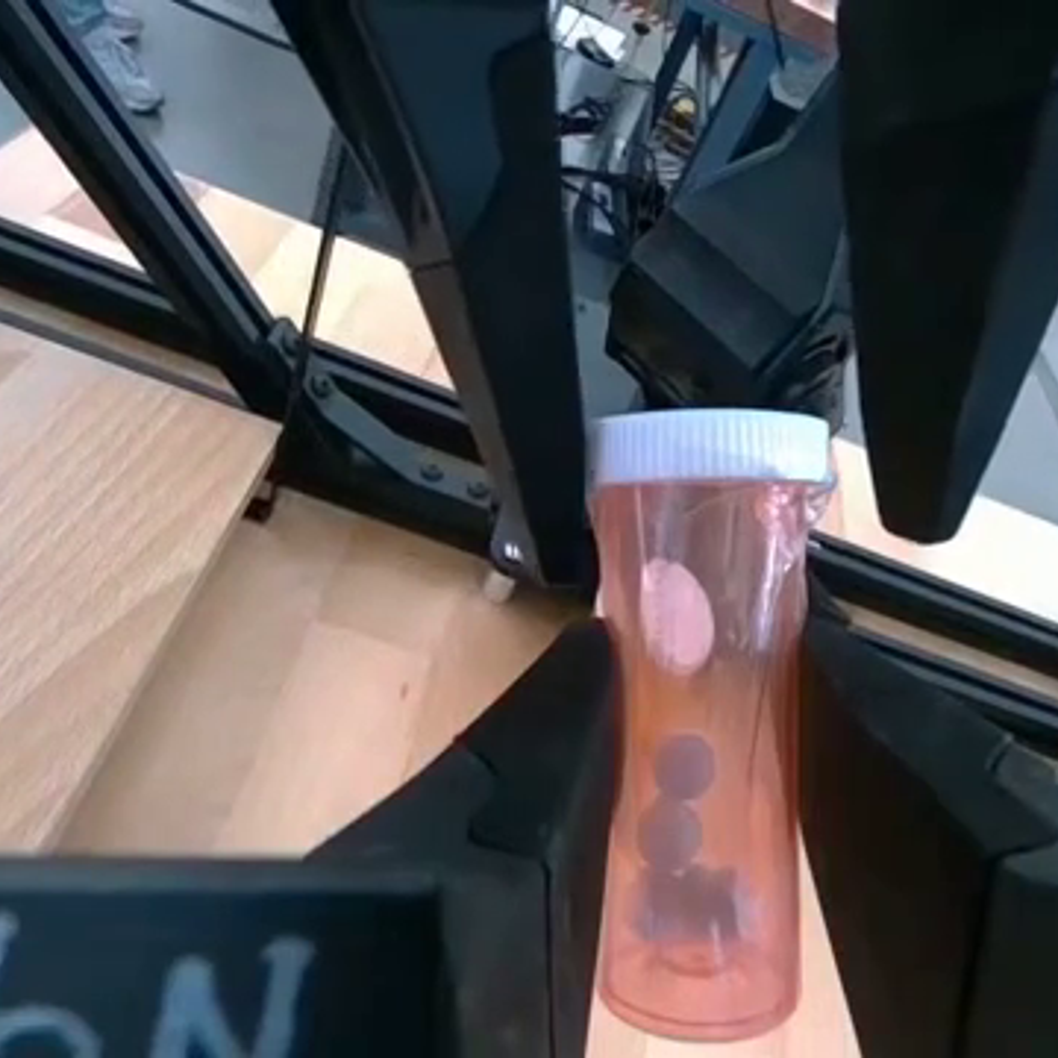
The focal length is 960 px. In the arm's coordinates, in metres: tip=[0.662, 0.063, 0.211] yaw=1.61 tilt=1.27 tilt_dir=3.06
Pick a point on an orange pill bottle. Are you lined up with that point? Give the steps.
Orange pill bottle: at (697, 739)
Where the gripper would land if lowered straight down: (700, 684)
Gap right in the picture ≈ -0.005 m
Gap up in the picture ≈ -0.015 m
Picture right, in the arm's axes = (cos(yaw), sin(yaw)) = (cos(1.61), sin(1.61)) = (-0.039, 0.999)
Picture up, in the arm's axes = (-sin(yaw), cos(yaw)) = (-0.999, -0.039)
Move = gap right × picture right + gap up × picture up = -0.005 × (-0.039, 0.999) + (-0.015) × (-0.999, -0.039) = (0.015, -0.004) m
Goal = tip + move = (0.662, 0.063) + (0.015, -0.004) = (0.677, 0.059) m
Length of the move = √(0.015² + (-0.004)²) = 0.016 m
Lined up (within 0.02 m)? 0.016 < 0.02, so yes
